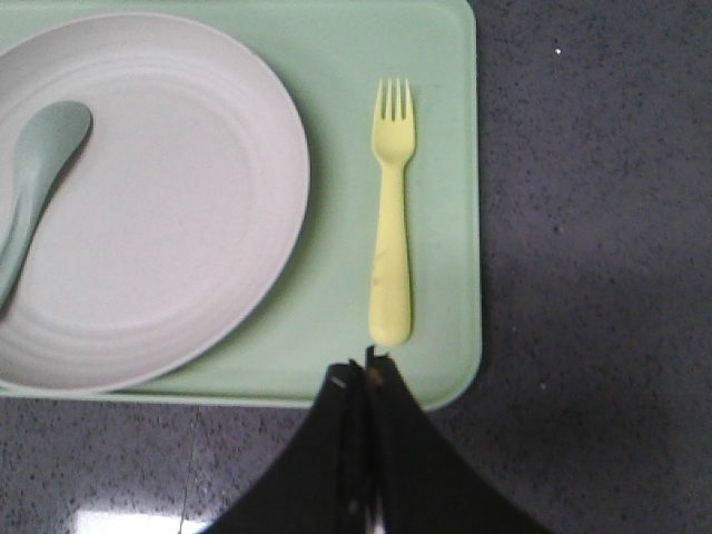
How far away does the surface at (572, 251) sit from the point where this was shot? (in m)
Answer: 0.301 metres
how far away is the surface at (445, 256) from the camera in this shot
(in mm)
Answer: 302 millimetres
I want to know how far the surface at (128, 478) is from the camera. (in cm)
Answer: 27.8 centimetres
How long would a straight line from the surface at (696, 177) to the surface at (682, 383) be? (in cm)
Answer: 11.6 centimetres
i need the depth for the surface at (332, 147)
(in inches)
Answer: 13.0 inches
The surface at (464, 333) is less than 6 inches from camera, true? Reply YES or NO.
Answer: NO
